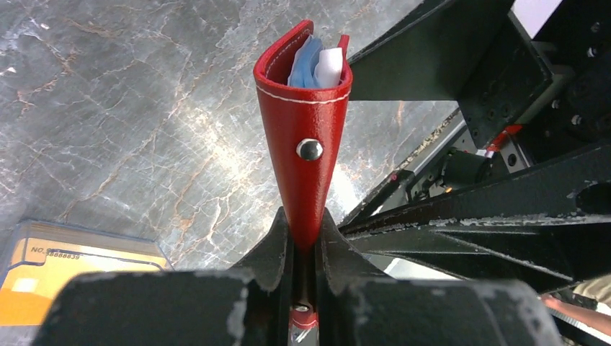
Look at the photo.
[request] Which is farther out, pixel (189,117) or pixel (477,151)?
[reply] pixel (477,151)
[request] need distance pixel (154,208) to pixel (457,212)
Give it in millimetres. Leave out the unit.
[reply] 231
[request] distance camera pixel (154,208)
Give it in millimetres. Leave out the unit.
[reply] 251
[request] What distance separates pixel (460,273) from the camera, in millimetres? Leave out the unit.
[reply] 127
[request] camera to pixel (574,208) distance pls
Give it in millimetres. Leave out the unit.
[reply] 77
